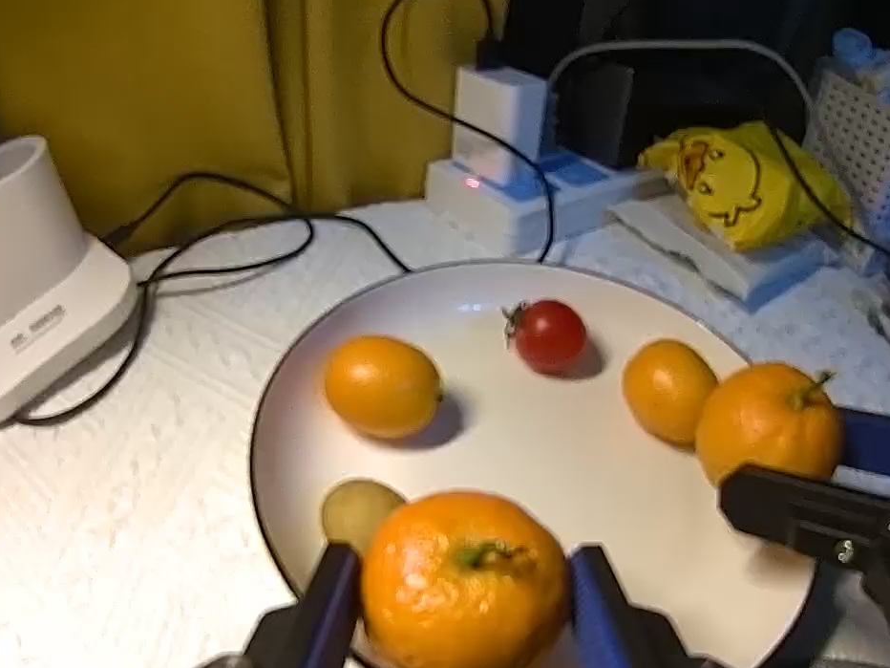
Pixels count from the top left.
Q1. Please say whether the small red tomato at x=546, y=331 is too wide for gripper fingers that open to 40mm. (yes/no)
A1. No.

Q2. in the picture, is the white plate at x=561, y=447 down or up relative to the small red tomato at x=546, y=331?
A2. Down.

